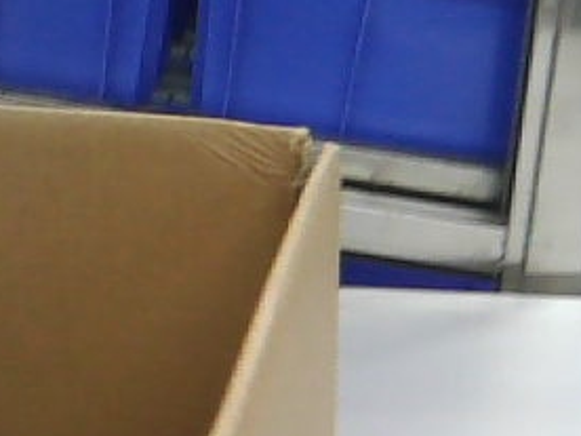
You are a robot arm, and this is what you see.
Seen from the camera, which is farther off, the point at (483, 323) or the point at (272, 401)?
The point at (483, 323)

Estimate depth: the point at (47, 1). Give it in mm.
831 mm

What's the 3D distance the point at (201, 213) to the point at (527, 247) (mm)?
459 mm

